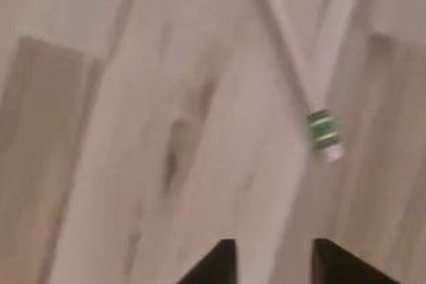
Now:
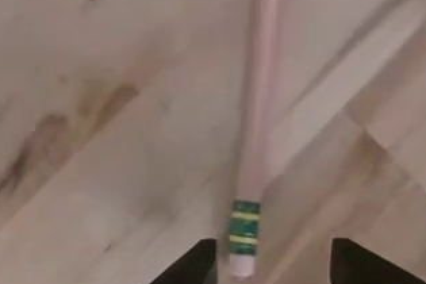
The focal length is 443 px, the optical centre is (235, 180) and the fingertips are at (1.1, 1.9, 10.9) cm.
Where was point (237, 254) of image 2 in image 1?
[325, 147]
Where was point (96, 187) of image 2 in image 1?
[221, 153]
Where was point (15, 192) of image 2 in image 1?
[176, 179]
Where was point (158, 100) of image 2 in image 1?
[231, 82]
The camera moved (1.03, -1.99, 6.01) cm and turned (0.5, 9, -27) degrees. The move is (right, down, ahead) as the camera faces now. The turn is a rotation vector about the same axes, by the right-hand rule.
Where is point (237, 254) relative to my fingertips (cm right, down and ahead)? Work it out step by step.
In image 1: (325, 147)
Lens distortion: small
Corrected for the turn = (325, 147) rotated by (-0.5, -9, 27) degrees = (261, 179)
Parallax in y = 179 − 254 = -75 px
Pixels from centre = 179 − 180 = -1 px
Depth = (focal length × move down − pixels from centre × move ahead) / parallax = (443 × (-1.99) − (-1) × 6.01) / (-75) = (-881.57 − (-6.01)) / (-75) = -875.56 / (-75) = 11.7 cm
Right of the camera = (x − centre x) × depth / focal length = (237 − 235) × 11.7 / 443 = 0.1 cm
Down from the camera = (y − centre y) × depth / focal length = (254 − 180) × 11.7 / 443 = 2.0 cm
Offset = (right, down, depth) − fingertips = (0.1, 2.0, 11.7) − (1.1, 1.9, 10.9) = (-1.0, 0.1, 0.8) cm
Between the fingers? maybe
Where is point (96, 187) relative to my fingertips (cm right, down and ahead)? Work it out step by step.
In image 1: (221, 153)
Lens distortion: small
Corrected for the turn = (221, 153) rotated by (-0.5, -9, 27) degrees = (166, 137)
Parallax in x = 166 − 96 = 70 px
Pixels from centre = 166 − 235 = -69 px
Depth = (focal length × move right − pixels from centre × move ahead) / parallax = (443 × 1.03 − (-69) × 6.01) / 70 = (456.29 − (-414.69)) / 70 = 870.98 / 70 = 12.4 cm
Right of the camera = (x − centre x) × depth / focal length = (96 − 235) × 12.4 / 443 = -3.9 cm
Down from the camera = (y − centre y) × depth / focal length = (187 − 180) × 12.4 / 443 = 0.2 cm
Offset = (right, down, depth) − fingertips = (-3.9, 0.2, 12.4) − (1.1, 1.9, 10.9) = (-5.0, -1.7, 1.5) cm
Between the fingers? no
